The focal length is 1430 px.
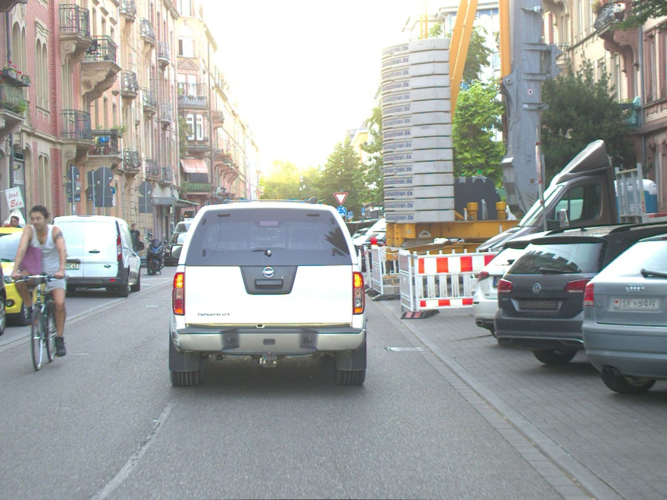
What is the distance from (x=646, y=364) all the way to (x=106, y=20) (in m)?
48.7

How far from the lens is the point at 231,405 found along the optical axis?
12194 millimetres

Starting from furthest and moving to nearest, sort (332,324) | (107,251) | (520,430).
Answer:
(107,251) > (332,324) > (520,430)

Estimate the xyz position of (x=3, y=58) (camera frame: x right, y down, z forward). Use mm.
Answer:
(-8793, -5070, 37857)

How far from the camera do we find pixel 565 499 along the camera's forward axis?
7.93 m

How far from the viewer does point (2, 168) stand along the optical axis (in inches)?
1456

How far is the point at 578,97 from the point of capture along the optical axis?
1883 inches

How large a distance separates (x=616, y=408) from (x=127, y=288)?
21298 mm

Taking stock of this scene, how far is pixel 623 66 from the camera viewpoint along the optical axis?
54146 mm

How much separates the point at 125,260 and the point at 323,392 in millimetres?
18608

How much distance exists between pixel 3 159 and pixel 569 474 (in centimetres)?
3028

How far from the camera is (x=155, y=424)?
11.0m

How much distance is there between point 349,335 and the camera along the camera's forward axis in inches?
491

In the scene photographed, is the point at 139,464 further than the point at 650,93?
No

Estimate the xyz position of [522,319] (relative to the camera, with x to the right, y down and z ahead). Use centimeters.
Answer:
(193, 71, 1464)

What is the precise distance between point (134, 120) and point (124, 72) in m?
10.1

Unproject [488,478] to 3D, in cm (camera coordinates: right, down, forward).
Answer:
(93, 137, 862)

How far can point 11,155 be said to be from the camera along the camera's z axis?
37.2 metres

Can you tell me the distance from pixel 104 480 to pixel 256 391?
4.65m

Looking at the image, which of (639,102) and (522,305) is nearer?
(522,305)

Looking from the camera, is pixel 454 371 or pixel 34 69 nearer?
pixel 454 371

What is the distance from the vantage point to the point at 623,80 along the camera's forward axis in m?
54.3

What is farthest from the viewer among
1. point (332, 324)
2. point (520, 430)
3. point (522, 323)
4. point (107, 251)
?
point (107, 251)
